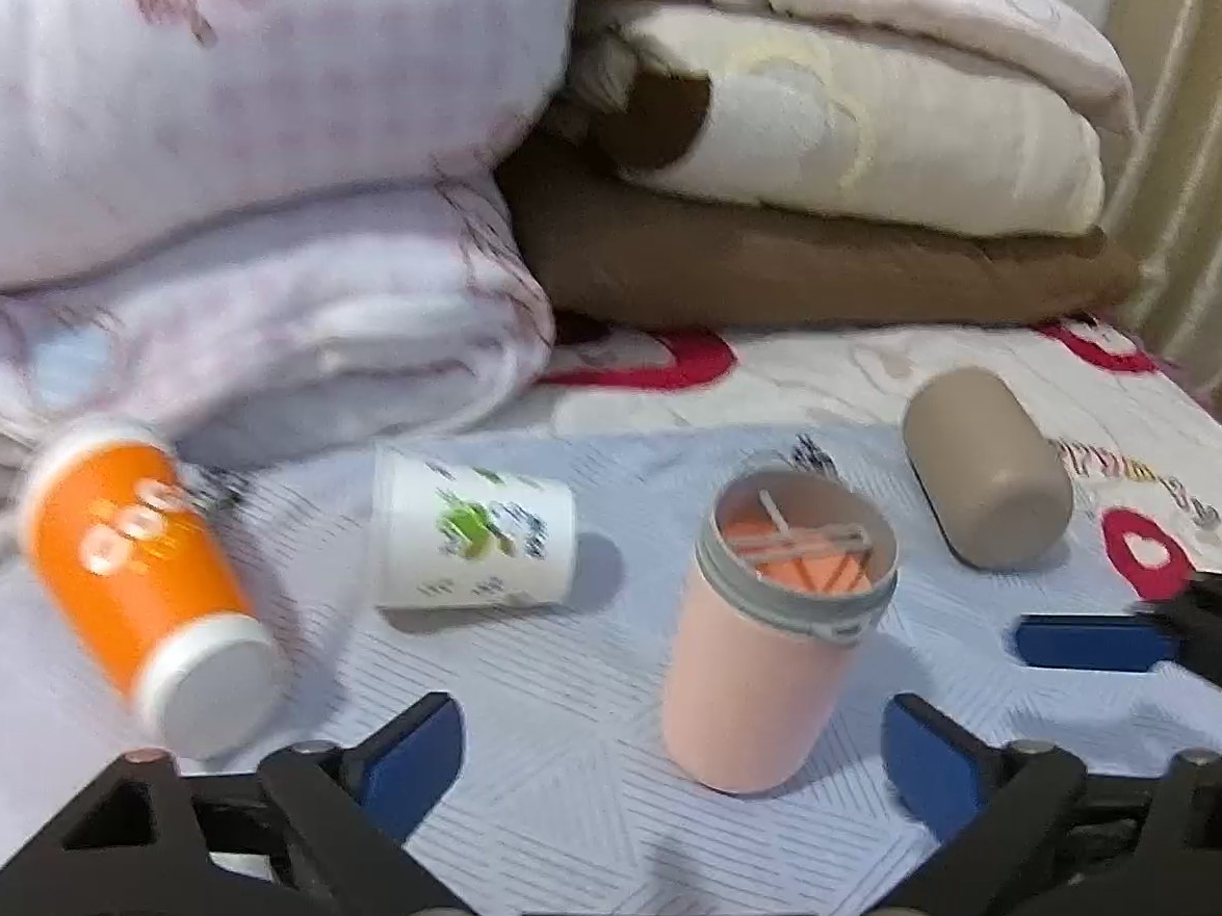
Query: How far does the white printed cup near x=479, y=543 extend at its longest? In cm, please. Tell me briefly.
Result: Probably 8.2 centimeters.
Query: Before I do anything, I need to know how wide the white printed cup near x=479, y=543 is. In cm, please. Tell me briefly.
Result: Best guess: 5.8 centimeters.
Query: What's the actual width across the pink cup near x=755, y=657? In cm, please. Tell me briefly.
Result: Around 5.7 centimeters, I'd say.
Query: Estimate depth: the taupe cup near x=984, y=480. In cm, please. Tell me briefly.
Result: About 37.4 centimeters.
Query: Which is closest to the camera between the pink cup near x=755, y=657 and the white printed cup near x=479, y=543? Tell me briefly.
Result: The pink cup.
Query: What depth does the camera see the orange cup near x=136, y=579 at? In cm, please. Tell me briefly.
Result: 23.1 centimeters, roughly.
